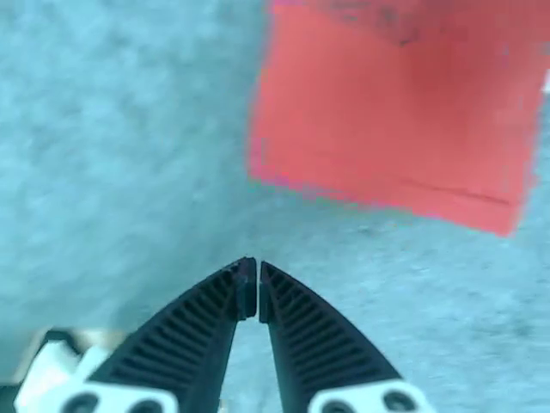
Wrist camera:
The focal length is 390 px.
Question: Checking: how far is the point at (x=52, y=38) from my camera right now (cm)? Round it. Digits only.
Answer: 20

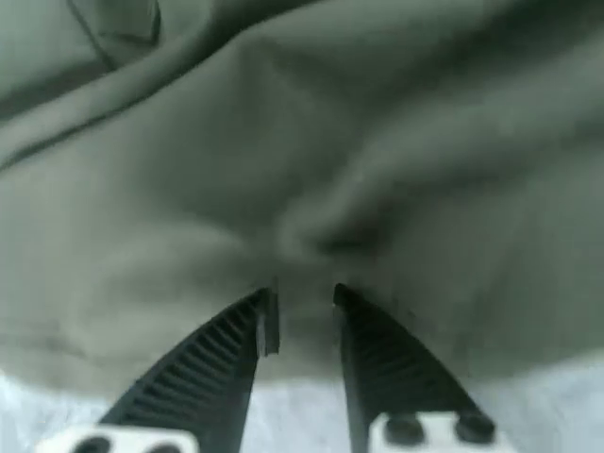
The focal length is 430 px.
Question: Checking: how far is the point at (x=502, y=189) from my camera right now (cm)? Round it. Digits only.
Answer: 13

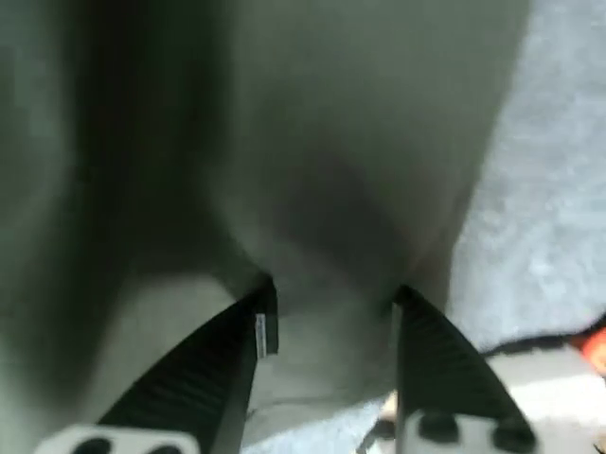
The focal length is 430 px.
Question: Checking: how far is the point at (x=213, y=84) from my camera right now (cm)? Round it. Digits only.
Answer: 9

